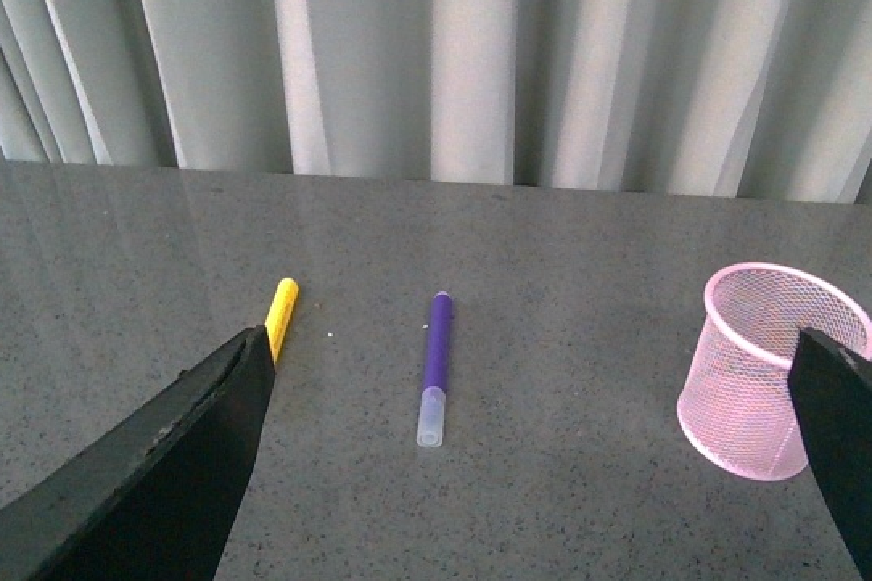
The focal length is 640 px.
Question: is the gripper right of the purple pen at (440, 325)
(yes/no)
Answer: Yes

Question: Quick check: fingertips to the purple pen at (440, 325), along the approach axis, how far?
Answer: About 28.5 cm

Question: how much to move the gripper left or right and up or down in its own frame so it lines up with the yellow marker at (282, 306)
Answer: 14.3 cm to the left, 22.0 cm down

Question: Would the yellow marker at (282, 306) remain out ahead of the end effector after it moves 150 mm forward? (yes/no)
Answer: Yes

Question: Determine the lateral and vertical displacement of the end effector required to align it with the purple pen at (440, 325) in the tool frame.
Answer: 2.7 cm to the left, 22.8 cm down

